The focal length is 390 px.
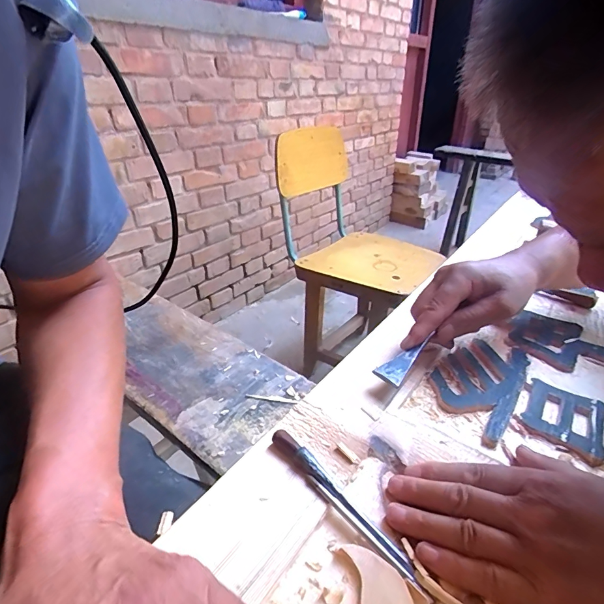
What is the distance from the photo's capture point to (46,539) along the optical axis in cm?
20.9

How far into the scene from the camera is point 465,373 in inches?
16.46

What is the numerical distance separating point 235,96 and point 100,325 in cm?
125.4

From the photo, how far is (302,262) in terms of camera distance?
1.125 meters

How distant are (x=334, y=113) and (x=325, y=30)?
33.2 centimetres

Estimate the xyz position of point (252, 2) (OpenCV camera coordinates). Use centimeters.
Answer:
(-18.4, -110.2, 144.5)

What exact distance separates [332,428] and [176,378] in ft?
0.682

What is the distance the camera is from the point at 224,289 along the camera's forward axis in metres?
1.522

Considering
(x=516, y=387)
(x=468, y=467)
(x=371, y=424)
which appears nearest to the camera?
(x=468, y=467)

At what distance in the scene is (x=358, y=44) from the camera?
199.7 cm

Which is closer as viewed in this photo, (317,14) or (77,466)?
(77,466)

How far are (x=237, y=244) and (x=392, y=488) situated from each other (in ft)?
4.332

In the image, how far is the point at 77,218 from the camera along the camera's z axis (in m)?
0.298

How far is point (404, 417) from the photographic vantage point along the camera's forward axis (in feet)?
1.177

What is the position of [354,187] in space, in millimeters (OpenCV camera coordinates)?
(302, -658, 2256)

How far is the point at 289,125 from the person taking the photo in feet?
5.350

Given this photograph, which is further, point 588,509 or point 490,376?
point 490,376

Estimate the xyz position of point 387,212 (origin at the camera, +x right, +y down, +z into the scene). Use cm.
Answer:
(59.4, -62.6, 274.1)

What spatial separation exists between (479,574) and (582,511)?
0.072 m

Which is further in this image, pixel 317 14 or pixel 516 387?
pixel 317 14

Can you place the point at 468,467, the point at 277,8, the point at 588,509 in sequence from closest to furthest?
the point at 588,509 → the point at 468,467 → the point at 277,8

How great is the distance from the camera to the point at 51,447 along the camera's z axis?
0.824ft

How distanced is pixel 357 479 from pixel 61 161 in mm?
316
